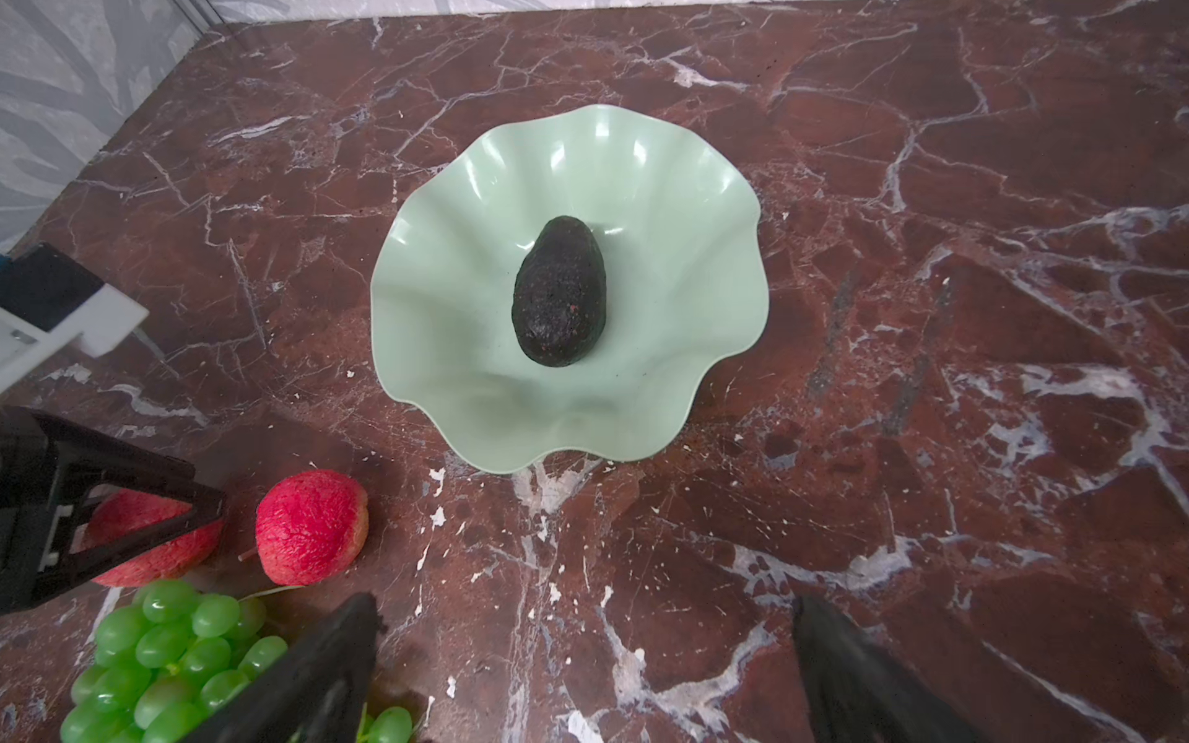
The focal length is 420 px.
Ignoring perspective, the bigger of the dark avocado and the fruit bowl at pixel 609,166 is the fruit bowl.
Left/right direction to push the fruit bowl at pixel 609,166 to the red apple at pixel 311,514: left.
To reach the dark avocado, the red apple would have to move horizontally in the image, toward the right.
In image terms, the vertical direction the red apple must move to reach the dark avocado is up.
